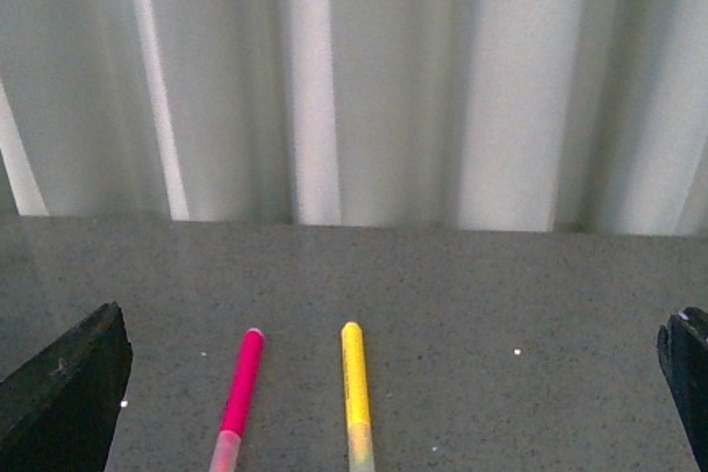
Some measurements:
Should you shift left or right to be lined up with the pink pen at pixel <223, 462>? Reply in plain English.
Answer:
Left!
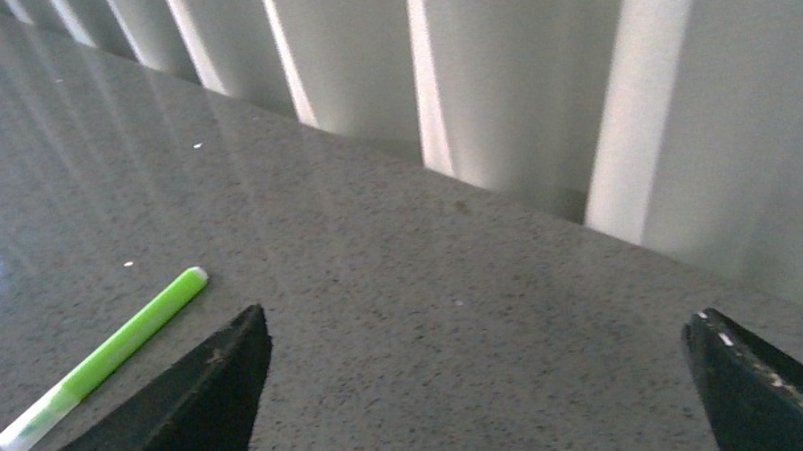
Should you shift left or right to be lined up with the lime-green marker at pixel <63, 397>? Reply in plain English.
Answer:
Left!
